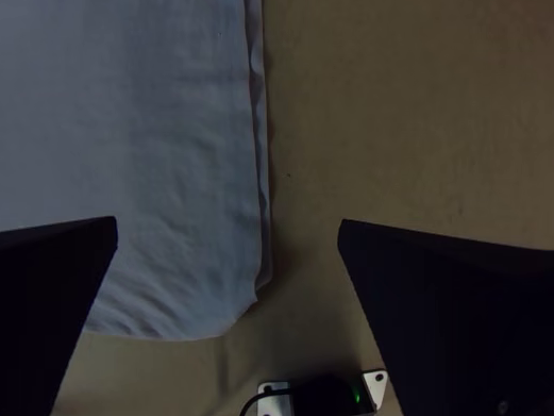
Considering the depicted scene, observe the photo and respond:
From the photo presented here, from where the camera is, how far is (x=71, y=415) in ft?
0.998

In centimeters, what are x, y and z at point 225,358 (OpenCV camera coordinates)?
(-3.9, 12.8, 28.9)

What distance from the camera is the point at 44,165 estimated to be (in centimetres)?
23.9

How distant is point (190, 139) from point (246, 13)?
0.320 ft

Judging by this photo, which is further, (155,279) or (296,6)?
(155,279)

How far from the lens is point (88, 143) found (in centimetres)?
23.8

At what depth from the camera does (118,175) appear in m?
0.245

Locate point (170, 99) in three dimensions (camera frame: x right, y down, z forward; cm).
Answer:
(-7.3, -7.4, 23.6)

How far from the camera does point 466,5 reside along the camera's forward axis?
0.237m

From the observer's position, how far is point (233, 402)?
0.303 m

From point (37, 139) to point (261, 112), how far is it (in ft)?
0.569

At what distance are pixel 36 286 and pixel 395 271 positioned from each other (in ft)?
0.265

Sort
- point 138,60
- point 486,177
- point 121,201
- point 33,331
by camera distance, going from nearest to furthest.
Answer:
point 33,331, point 138,60, point 121,201, point 486,177

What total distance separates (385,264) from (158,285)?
0.710 feet

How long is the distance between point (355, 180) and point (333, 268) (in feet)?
0.226

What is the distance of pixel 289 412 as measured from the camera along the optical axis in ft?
0.872

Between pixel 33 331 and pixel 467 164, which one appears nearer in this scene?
pixel 33 331

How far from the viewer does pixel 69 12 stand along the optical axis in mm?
212

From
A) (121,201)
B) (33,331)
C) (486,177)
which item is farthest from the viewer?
(486,177)

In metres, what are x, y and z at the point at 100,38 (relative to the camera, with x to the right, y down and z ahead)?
(-0.127, -0.119, 0.220)

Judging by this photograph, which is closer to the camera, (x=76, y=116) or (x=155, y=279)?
(x=76, y=116)

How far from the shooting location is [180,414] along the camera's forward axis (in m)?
0.304

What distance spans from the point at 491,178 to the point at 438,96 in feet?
0.285
